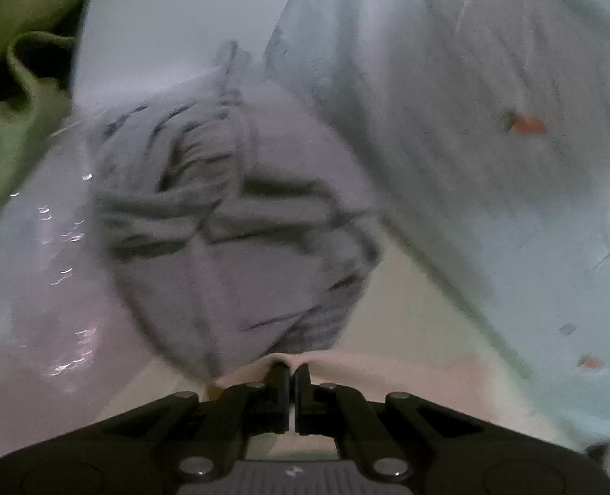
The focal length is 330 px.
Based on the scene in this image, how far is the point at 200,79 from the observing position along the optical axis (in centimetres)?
39.3

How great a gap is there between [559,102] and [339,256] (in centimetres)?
36.1

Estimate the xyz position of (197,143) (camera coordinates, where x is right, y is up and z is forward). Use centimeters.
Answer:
(-9.6, 9.6, 28.0)

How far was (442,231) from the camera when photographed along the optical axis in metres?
0.49

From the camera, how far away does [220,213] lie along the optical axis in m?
0.27

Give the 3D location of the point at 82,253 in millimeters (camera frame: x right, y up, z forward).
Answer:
(-168, 0, 212)

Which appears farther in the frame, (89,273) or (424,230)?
(424,230)

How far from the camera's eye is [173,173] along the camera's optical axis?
0.883 feet

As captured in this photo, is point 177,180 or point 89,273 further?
point 177,180

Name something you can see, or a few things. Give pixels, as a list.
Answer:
- pink sleeve [382,369]

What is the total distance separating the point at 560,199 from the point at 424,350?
0.29 meters

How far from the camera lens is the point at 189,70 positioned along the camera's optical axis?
15.50 inches

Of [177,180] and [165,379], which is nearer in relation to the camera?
[165,379]

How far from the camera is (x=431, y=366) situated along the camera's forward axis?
386 millimetres

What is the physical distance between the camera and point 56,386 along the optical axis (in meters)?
0.17

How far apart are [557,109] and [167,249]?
1.569ft

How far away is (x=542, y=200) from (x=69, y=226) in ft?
1.79

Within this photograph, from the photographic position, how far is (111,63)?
293 millimetres
